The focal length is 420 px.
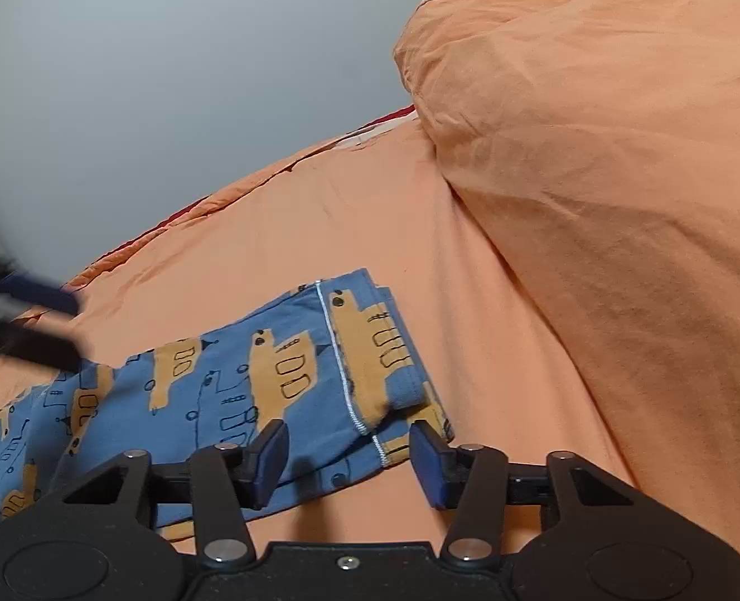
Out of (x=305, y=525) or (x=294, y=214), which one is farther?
(x=294, y=214)

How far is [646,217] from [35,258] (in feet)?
6.55

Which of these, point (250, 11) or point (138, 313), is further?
point (250, 11)

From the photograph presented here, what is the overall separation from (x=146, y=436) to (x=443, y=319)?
0.615ft

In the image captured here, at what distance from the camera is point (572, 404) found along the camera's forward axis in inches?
5.57

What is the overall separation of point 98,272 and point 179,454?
595mm

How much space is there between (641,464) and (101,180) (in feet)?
5.71

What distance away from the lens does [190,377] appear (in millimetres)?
254

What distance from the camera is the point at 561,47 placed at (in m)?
0.16

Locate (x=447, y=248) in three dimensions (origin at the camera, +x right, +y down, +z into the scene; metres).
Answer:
(0.049, -0.033, 0.258)

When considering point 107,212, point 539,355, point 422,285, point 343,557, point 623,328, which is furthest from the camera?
point 107,212

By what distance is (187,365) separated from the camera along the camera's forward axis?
0.26 m

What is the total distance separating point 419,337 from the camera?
0.21 m

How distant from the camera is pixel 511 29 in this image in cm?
21.1

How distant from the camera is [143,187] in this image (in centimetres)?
138.5

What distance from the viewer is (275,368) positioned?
0.23m

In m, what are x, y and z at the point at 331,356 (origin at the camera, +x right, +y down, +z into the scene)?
(-0.020, 0.029, 0.214)

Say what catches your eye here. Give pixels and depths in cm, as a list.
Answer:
- bulky heaped duvet [623,168]: 11.3 cm
- pants [211,386]: 24.0 cm
- wall [177,85]: 124.4 cm
- bed sheet [244,235]: 45.0 cm
